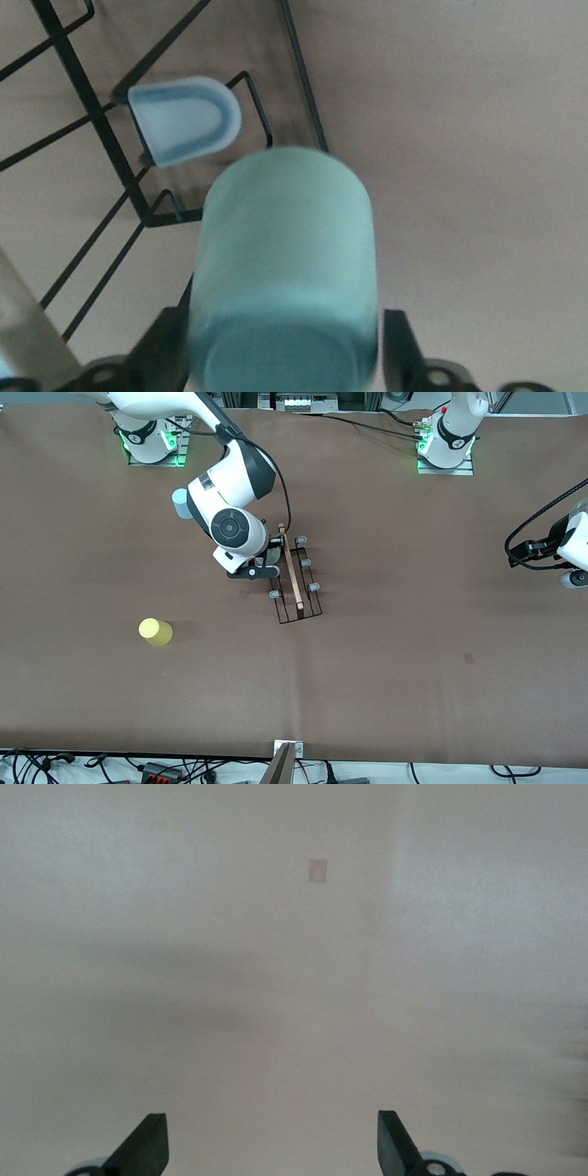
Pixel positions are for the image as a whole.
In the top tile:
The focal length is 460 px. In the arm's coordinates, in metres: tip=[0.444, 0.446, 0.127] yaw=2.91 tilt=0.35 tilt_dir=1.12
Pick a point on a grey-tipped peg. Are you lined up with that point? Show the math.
Grey-tipped peg: at (185, 118)
Going straight down, the gripper lands at: (287, 328)
Error right in the picture ≈ -0.018 m
Error up in the picture ≈ 0.087 m
Picture right, in the arm's axes = (cos(yaw), sin(yaw)) = (cos(2.91), sin(2.91)) = (-0.973, 0.230)
Picture up, in the arm's axes = (-sin(yaw), cos(yaw)) = (-0.230, -0.973)
Move = error right × picture right + error up × picture up = -0.018 × (-0.973, 0.230) + 0.087 × (-0.230, -0.973) = (-0.002, -0.089) m
New position = tip + move = (0.444, 0.446) + (-0.002, -0.089) = (0.442, 0.357) m
Length of the move = √((-0.002)² + (-0.089)²) = 0.089 m
Lined up (within 0.02 m)? 0.089 ≥ 0.02, so no
